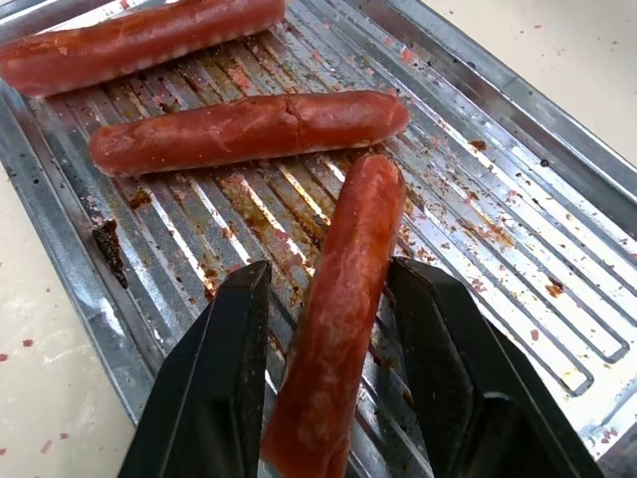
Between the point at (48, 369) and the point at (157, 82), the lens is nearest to the point at (48, 369).
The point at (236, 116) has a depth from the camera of 114 mm.
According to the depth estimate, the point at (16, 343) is 111 mm from the camera.
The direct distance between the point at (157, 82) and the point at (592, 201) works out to 152 mm.
